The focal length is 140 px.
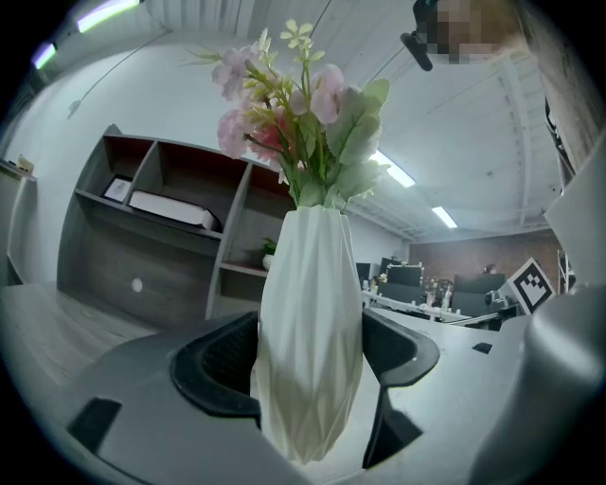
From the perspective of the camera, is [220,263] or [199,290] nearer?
[220,263]

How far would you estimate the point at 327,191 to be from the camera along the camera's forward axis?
103mm

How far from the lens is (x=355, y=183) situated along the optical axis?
105 mm

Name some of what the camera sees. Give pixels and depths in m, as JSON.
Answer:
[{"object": "white faceted vase", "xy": [311, 342], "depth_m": 0.073}]

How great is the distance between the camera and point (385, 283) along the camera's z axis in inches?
87.73

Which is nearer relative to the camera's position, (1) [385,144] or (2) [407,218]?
(1) [385,144]

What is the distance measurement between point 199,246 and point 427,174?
3.17m

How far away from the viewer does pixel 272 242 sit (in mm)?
406

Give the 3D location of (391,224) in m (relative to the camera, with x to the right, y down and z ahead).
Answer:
(2.664, -0.573, 4.035)

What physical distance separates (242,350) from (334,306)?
6.4 centimetres

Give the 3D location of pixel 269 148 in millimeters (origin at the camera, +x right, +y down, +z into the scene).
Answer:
(-29, -76, 102)

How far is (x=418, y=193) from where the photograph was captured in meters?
2.46

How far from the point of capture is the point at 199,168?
1.247 feet

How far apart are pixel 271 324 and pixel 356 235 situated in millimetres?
3923

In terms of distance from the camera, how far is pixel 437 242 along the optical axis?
11.717 feet

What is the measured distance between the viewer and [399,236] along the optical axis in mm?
4445

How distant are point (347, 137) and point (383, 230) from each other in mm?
4706

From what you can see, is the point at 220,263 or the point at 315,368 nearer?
the point at 315,368
